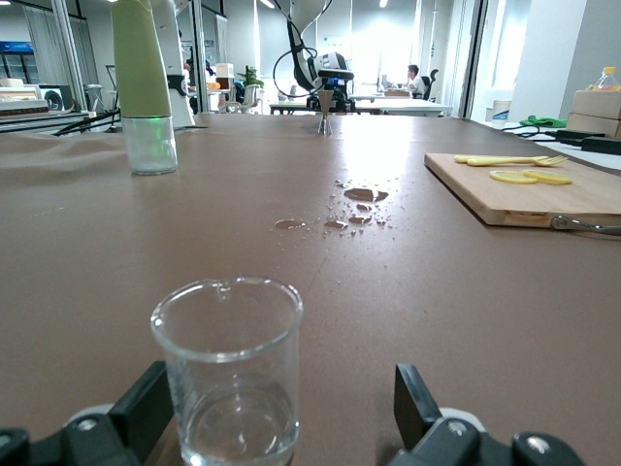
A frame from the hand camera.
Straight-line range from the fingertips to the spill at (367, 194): 34.1 cm.
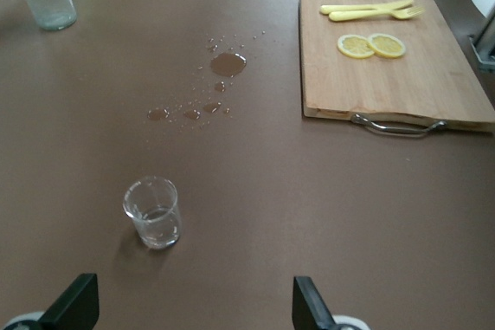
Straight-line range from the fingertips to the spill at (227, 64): 41.5 cm.
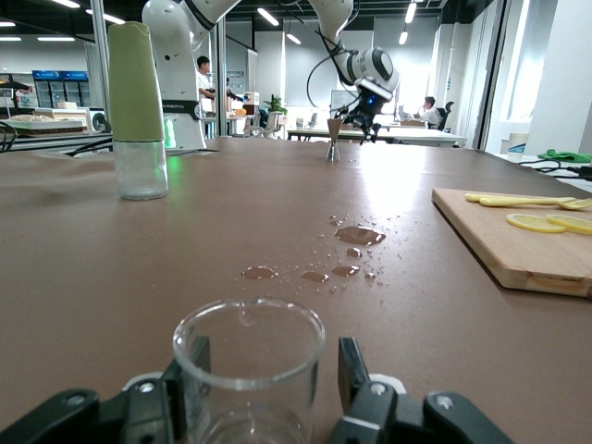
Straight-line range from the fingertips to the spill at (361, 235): 25.7 cm.
